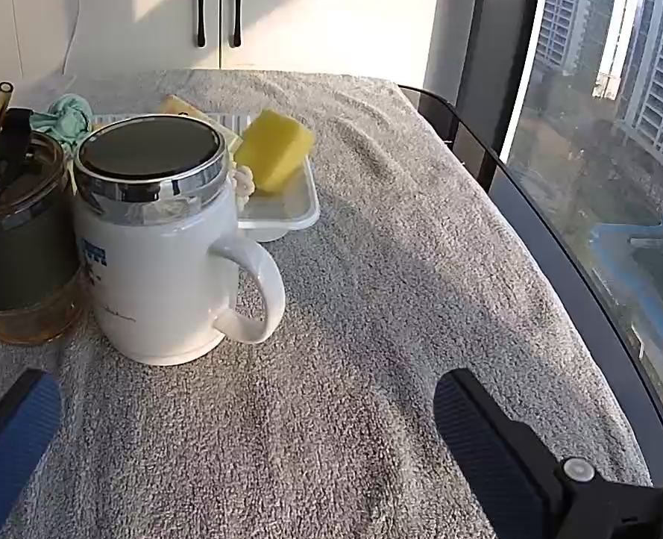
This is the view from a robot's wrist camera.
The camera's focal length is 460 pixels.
> Find a white tray. Give the pixel, then the depth in inches. Not visible? Then just say "can't see it".
282,206, 15.0 inches
> Tell me whether the surface at 469,341 is closer to the camera than the surface at 286,78. Yes or no?
Yes
> At what distance from the camera does the surface at 221,86 appear? (in inches)
Approx. 23.8 inches
> Along the viewing direction, how far away is the white lidded mug at pixel 162,262? (in inches)
Not visible? Then just say "can't see it".
Approx. 7.9 inches
